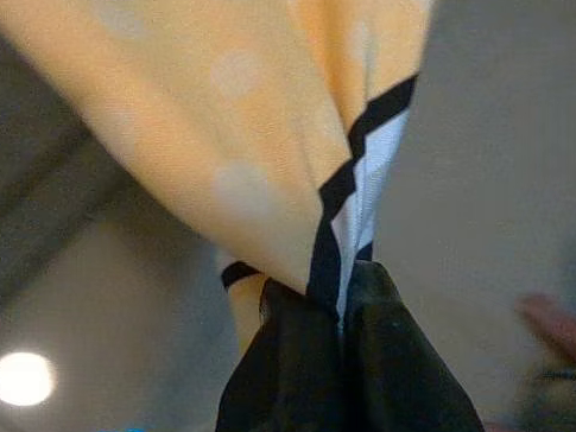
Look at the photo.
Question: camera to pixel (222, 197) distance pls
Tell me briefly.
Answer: Its depth is about 8cm.

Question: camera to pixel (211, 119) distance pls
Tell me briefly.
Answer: Its depth is about 8cm.

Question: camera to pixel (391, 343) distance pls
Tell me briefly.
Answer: Its depth is about 7cm.

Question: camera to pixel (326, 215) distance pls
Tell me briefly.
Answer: Its depth is about 8cm.

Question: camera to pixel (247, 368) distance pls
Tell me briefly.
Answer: Its depth is about 7cm.

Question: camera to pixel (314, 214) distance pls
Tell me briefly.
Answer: Its depth is about 8cm.

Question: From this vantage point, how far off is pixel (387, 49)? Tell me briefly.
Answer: Maybe 10cm.

